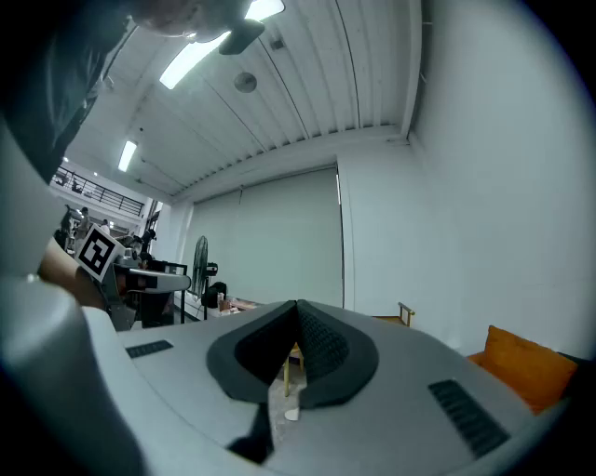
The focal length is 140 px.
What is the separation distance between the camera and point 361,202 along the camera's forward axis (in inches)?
57.11

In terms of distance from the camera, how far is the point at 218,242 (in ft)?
7.953

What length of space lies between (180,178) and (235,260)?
2.621 m

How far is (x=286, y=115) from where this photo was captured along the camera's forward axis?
1486 millimetres

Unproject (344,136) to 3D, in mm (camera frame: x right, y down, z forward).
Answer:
(611, -1346, 1624)

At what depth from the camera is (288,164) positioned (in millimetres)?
2026

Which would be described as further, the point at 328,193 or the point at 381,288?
the point at 328,193

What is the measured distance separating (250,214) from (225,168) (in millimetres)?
1201

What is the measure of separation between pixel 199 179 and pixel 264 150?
191.6 cm

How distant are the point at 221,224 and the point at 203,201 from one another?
1187 millimetres

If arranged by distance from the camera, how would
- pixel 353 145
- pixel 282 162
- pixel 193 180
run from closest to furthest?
pixel 353 145 → pixel 282 162 → pixel 193 180

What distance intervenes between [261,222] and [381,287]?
5.881 feet

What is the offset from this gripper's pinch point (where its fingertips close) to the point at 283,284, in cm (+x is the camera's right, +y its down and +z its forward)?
(-18.7, 57.6, 161.9)

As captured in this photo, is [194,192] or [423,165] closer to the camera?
[423,165]

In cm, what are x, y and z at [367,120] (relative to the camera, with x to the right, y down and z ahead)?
(89.6, -151.1, 142.9)

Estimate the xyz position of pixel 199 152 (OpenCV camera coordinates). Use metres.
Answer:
(-1.784, -1.510, 2.009)

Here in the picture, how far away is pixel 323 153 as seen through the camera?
1798 millimetres

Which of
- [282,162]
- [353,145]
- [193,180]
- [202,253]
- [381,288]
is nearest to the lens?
[381,288]

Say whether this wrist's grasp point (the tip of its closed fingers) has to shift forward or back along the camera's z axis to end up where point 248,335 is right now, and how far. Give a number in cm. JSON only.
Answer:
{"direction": "back", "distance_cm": 5.0}

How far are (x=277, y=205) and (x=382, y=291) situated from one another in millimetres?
1742

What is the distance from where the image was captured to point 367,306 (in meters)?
1.186

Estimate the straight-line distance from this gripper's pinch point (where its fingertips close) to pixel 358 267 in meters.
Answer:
1.365

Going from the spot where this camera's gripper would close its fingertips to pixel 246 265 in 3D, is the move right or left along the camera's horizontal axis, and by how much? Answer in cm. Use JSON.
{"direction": "left", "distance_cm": 78.7}

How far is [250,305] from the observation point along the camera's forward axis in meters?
1.945

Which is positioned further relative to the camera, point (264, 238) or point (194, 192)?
point (194, 192)

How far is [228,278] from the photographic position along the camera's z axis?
2.120m

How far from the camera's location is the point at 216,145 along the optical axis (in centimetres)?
192.5
